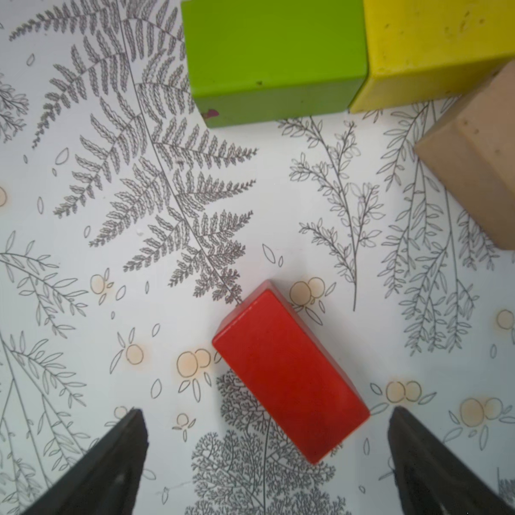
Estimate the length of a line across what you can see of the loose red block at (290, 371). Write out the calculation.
Physical span: about 3.1 cm
Endpoints: (257, 400), (322, 346)
Apparent span = sqrt((322 - 257)^2 + (400 - 346)^2) = 85 px
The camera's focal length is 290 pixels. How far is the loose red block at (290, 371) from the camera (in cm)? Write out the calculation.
Depth = focal length * physical span / apparent span = 290 * 3.1 / 85 = 10.6 cm
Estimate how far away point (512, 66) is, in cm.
10.0
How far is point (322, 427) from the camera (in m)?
0.108
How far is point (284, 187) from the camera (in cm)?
12.9
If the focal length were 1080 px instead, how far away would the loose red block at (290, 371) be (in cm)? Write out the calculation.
Depth = focal length * physical span / apparent span = 1080 * 3.1 / 85 = 39.4 cm
